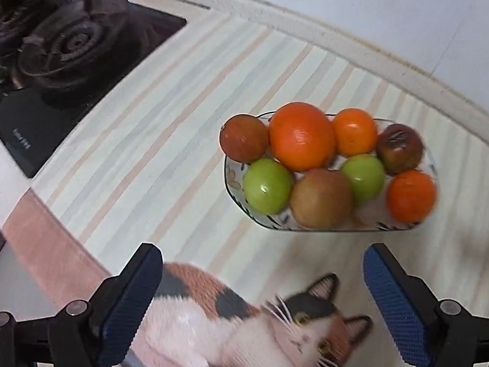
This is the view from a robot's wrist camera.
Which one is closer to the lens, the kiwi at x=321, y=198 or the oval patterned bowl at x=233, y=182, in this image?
The kiwi is closer to the camera.
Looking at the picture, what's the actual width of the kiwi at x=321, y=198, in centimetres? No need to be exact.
Somewhere near 7 centimetres.
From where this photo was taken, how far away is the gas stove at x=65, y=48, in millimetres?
It's 460 millimetres away.
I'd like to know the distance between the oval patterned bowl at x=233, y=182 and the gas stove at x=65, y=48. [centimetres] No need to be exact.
It's about 45 centimetres.
